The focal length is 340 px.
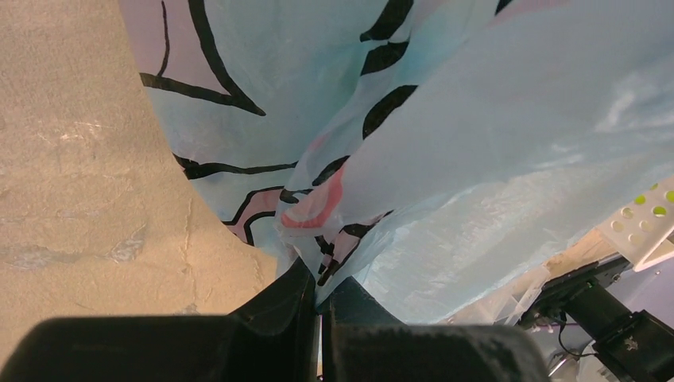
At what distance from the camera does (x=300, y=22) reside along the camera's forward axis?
0.456 ft

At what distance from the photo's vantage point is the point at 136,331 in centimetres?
3.2

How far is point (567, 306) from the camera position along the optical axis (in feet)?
1.65

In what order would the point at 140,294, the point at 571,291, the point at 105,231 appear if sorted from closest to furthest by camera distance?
the point at 105,231
the point at 140,294
the point at 571,291

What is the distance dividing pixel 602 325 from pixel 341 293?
1.744 ft

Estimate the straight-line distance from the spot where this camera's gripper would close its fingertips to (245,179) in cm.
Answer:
5.6

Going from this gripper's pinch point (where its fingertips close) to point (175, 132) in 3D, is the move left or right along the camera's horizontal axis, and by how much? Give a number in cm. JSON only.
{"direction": "left", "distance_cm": 6.6}

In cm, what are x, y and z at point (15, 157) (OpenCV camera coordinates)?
(-12.9, -1.4, 13.3)

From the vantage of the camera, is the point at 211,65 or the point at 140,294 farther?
the point at 140,294

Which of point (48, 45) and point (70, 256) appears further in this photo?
point (70, 256)

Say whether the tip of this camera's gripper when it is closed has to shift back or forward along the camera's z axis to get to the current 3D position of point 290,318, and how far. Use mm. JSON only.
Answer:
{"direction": "back", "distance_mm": 78}

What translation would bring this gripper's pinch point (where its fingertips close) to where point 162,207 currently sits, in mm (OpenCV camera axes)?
(-83, -18, 23)

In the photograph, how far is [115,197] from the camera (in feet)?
0.52

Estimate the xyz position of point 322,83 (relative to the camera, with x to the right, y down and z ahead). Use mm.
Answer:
(-9, -51, 156)

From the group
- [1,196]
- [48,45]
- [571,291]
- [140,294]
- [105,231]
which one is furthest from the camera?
[571,291]

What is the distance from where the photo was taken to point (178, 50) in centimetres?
13.1

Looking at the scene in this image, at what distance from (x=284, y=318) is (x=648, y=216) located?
309mm

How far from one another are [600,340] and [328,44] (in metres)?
0.53

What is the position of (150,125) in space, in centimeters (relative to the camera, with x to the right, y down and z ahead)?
(-8.3, -2.9, 14.6)

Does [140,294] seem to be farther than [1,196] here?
Yes

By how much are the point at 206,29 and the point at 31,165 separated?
0.09 metres

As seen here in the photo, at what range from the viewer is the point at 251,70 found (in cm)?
14.5

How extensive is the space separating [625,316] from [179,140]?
1.882 ft

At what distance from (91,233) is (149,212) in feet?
0.09

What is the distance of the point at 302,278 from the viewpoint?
0.328 feet

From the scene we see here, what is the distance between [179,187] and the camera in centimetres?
16.9

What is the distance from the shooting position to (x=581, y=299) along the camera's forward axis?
0.49 meters
